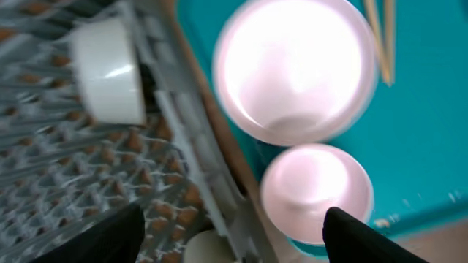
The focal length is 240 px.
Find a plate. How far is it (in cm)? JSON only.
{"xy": [297, 69], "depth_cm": 29.7}
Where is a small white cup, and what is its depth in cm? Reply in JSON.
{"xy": [110, 69], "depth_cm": 20.9}
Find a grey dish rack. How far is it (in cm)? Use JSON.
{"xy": [59, 168], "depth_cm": 36.8}
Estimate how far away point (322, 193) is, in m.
0.309
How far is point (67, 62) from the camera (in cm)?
33.8
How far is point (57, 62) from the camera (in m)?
0.337
